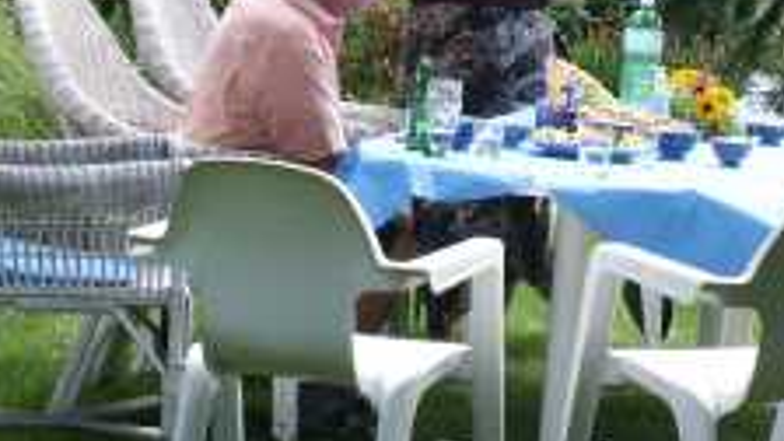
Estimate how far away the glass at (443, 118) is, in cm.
919.4
